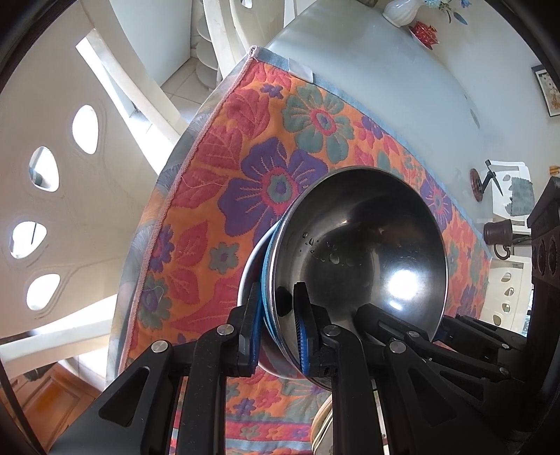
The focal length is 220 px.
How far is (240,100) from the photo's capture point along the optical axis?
0.633 feet

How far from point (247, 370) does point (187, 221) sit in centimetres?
14.4

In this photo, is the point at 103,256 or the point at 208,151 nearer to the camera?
the point at 208,151

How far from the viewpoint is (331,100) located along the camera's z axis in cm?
23.6

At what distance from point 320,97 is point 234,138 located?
0.13m

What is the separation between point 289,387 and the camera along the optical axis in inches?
7.94

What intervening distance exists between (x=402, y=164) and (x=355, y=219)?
0.21 m

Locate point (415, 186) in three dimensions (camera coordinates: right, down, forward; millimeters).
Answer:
(209, -72, 273)

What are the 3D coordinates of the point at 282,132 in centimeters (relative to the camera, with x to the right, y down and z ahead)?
(0.5, -10.6, 20.8)

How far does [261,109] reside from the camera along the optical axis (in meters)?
0.20

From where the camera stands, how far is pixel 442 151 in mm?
325

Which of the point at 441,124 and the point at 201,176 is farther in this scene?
the point at 441,124

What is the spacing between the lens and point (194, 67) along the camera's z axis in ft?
2.87

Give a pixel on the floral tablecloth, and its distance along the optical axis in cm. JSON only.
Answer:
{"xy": [252, 174], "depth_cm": 19.6}

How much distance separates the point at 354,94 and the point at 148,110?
11.24 inches

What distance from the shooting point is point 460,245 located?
12.60 inches

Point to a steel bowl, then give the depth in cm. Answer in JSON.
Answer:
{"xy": [364, 252], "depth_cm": 14.5}

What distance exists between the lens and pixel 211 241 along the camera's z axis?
184mm

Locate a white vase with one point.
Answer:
[399,12]

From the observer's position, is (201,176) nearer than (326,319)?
No
